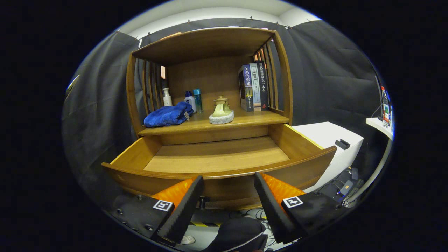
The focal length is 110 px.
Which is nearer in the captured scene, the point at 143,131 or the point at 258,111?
the point at 143,131

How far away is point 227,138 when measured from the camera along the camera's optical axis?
0.497 metres

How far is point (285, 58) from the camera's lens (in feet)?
0.856

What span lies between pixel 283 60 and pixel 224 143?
0.439 m

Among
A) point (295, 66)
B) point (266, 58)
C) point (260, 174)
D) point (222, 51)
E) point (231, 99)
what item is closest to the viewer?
point (260, 174)

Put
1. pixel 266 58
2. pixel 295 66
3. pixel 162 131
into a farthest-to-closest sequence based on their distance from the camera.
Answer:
pixel 295 66 > pixel 266 58 > pixel 162 131

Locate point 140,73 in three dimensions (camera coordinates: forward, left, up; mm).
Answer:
(821, 947, 718)

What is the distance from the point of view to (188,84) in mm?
637

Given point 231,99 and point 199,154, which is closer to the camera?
point 199,154

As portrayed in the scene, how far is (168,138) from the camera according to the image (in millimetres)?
487

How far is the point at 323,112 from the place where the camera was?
90.7 cm

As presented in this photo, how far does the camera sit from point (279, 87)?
844 mm

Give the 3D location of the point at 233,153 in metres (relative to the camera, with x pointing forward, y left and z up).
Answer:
(0.410, -0.023, -0.095)

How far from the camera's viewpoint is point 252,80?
462mm

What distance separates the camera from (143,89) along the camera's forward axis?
0.375 metres

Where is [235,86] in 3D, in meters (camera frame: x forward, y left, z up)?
(0.655, -0.050, 0.310)

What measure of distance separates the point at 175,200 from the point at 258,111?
506 mm

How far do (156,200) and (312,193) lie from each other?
131 mm

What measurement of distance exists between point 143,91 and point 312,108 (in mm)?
1480

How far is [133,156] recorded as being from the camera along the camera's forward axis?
286 millimetres

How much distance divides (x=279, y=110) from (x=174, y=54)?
60.1 centimetres

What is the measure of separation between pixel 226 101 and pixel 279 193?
57.6cm

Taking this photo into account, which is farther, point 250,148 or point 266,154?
point 250,148
